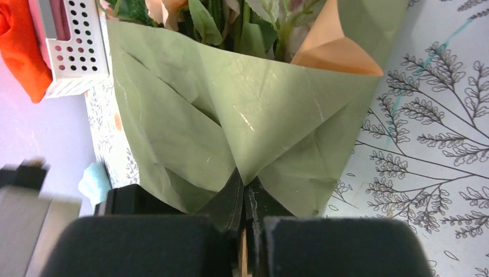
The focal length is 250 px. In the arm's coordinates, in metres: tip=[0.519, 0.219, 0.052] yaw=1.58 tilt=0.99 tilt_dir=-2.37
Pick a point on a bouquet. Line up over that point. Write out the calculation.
Bouquet: pixel (226, 109)
Going straight down, the gripper lands at: (291, 156)
Gap right in the picture ~ 0.014 m (as if seen from straight overhead; perspective puts the point's pixel left of the landing spot)
Gap up in the picture ~ 0.041 m
Picture right, in the arm's axes = (cos(yaw), sin(yaw)) = (cos(1.58), sin(1.58)) = (-0.009, 1.000)
Picture up, in the arm's axes = (-sin(yaw), cos(yaw)) = (-1.000, -0.009)
Move = gap right * picture right + gap up * picture up = 0.014 * (-0.009, 1.000) + 0.041 * (-1.000, -0.009) = (-0.041, 0.014) m
Goal = tip + move = (0.519, 0.219) + (-0.041, 0.014) = (0.478, 0.233) m
Distance to move = sqrt((-0.041)**2 + 0.014**2) = 0.043 m
Already lined up (within 0.02 m)? 0.043 >= 0.02, so no
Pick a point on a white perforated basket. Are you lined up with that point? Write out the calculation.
White perforated basket: pixel (76, 55)
Going straight down, the gripper lands at: (291, 156)
Gap right in the picture ~ -0.398 m
Gap up in the picture ~ 0.101 m
Picture right, in the arm's axes = (cos(yaw), sin(yaw)) = (cos(1.58), sin(1.58)) = (-0.009, 1.000)
Picture up, in the arm's axes = (-sin(yaw), cos(yaw)) = (-1.000, -0.009)
Move = gap right * picture right + gap up * picture up = -0.398 * (-0.009, 1.000) + 0.101 * (-1.000, -0.009) = (-0.097, -0.399) m
Goal = tip + move = (0.519, 0.219) + (-0.097, -0.399) = (0.422, -0.180) m
Distance to move = sqrt((-0.097)**2 + (-0.399)**2) = 0.411 m
Lined up (within 0.02 m)? 0.411 >= 0.02, so no
